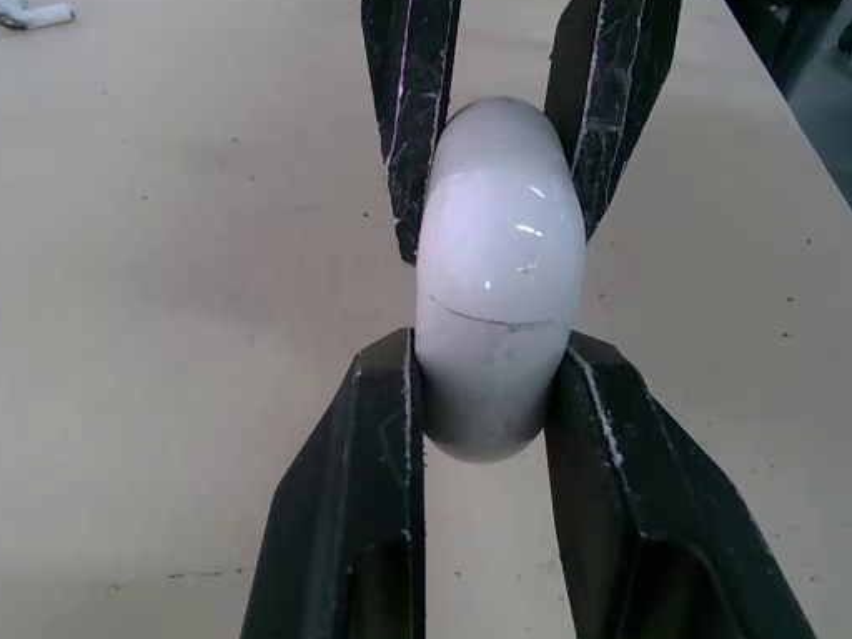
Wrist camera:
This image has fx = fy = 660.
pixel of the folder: not in view
